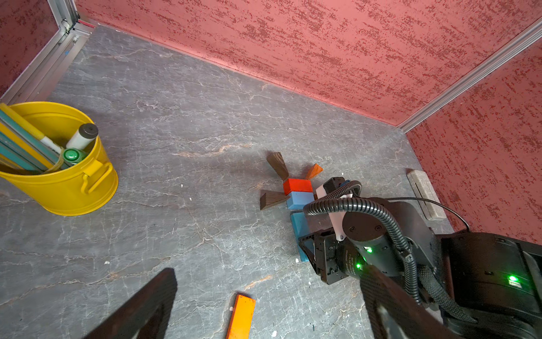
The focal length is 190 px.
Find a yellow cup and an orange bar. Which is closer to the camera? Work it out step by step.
Yellow cup: pixel (72, 191), depth ≈ 22.6 cm
Orange bar: pixel (245, 304), depth ≈ 29.3 cm
Compare the depths: 22.6 < 29.3
Answer: yellow cup
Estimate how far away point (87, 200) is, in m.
0.258
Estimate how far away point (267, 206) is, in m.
0.387
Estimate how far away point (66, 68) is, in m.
0.374
